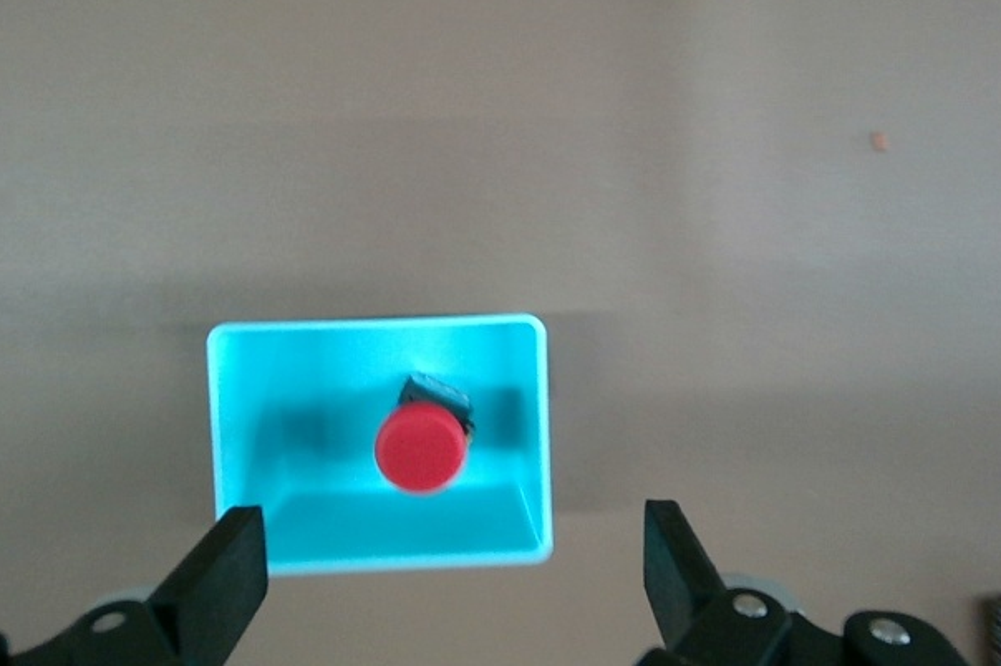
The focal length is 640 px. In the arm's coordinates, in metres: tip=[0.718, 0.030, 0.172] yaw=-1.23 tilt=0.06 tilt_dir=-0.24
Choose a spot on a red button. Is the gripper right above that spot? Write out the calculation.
Red button: at (421, 443)
Going straight down, the gripper lands at: (469, 379)
Error right in the image ≈ -0.018 m
Error up in the image ≈ -0.008 m
Image right, in the arm's axes = (cos(yaw), sin(yaw)) = (cos(-1.23), sin(-1.23)) = (0.334, -0.942)
Image up, in the arm's axes = (-sin(yaw), cos(yaw)) = (0.942, 0.334)
Move = error right × image right + error up × image up = -0.018 × (0.334, -0.942) + (-0.008) × (0.942, 0.334) = (-0.014, 0.014) m
Goal = tip + move = (0.718, 0.030) + (-0.014, 0.014) = (0.704, 0.044) m
Length of the move = √((-0.014)² + 0.014²) = 0.01980 m
Lined up (within 0.02 m)? 0.01980 < 0.02, so yes
